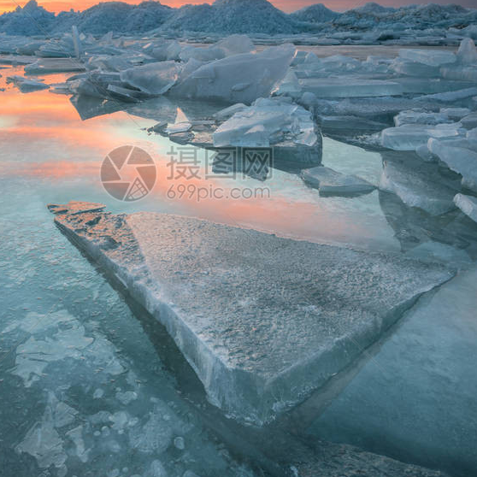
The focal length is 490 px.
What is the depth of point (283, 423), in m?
1.37
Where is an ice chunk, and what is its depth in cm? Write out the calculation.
Pixel: (251, 303)
Edges: (55, 222), (395, 320)
Span in pixels = √((395 − 55)² + (320 − 222)²) = 354 px
Actual span ≈ 117.3 cm
Distance from the camera = focal length × actual span / span in pixels = 490 × 117.3 / 354 = 162.4 cm
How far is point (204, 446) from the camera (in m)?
1.33
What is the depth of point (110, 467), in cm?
130.2
